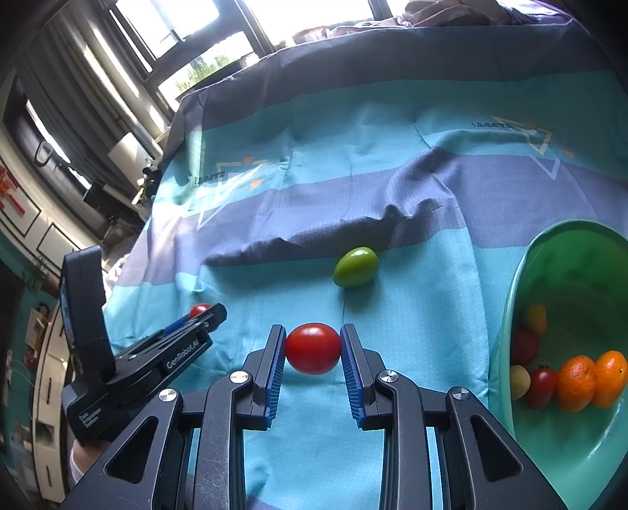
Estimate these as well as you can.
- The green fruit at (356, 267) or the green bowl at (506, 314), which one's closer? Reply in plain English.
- I'd say the green bowl.
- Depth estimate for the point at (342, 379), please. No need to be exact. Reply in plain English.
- That's 7 in.
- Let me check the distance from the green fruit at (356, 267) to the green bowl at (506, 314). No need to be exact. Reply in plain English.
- Straight line: 5 in.
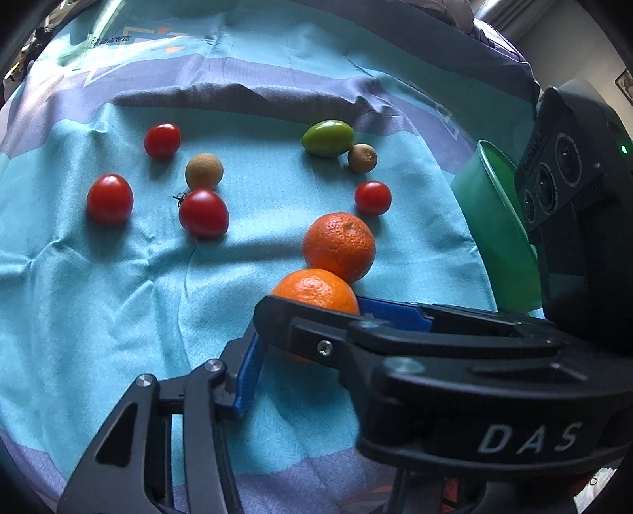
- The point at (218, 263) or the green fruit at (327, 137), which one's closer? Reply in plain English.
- I'd say the point at (218, 263).
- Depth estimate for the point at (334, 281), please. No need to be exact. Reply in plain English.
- That's 4 in.
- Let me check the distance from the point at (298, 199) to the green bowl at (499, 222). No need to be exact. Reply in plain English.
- Straight line: 6 in.
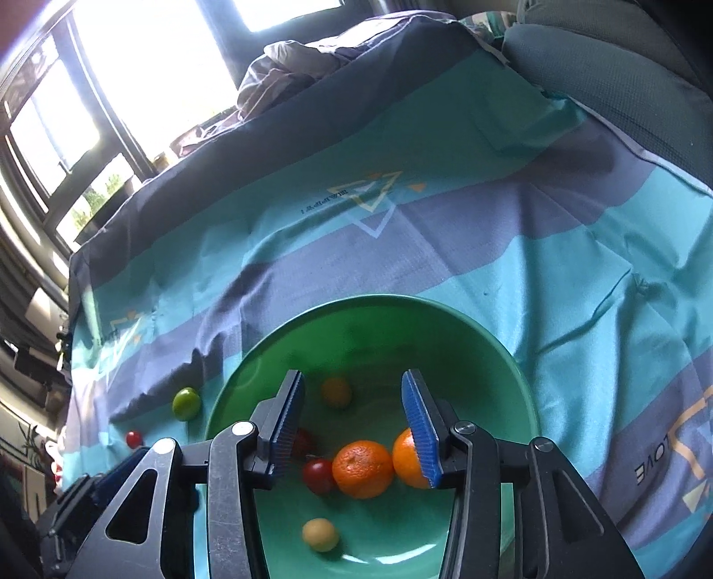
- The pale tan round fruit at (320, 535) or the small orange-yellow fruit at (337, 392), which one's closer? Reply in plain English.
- I'd say the pale tan round fruit.
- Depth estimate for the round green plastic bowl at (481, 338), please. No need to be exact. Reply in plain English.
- That's 6 in.
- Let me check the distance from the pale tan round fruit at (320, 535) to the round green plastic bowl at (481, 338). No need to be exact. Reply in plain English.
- Straight line: 6 in.
